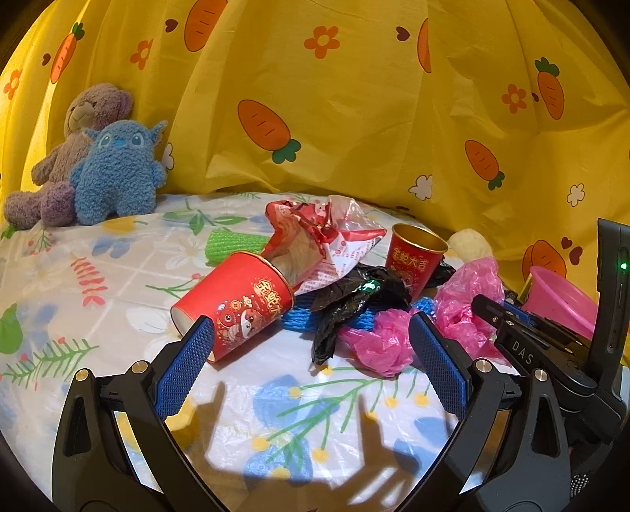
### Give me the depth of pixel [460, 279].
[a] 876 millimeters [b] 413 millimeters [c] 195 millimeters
c

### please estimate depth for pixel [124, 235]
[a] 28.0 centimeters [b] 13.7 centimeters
a

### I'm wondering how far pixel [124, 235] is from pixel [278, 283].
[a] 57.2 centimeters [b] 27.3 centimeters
b

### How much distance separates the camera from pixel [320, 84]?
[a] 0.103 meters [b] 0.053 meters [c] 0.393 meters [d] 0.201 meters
c

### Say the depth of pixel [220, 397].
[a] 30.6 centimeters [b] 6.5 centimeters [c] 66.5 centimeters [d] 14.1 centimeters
d

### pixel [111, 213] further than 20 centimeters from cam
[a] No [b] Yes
b

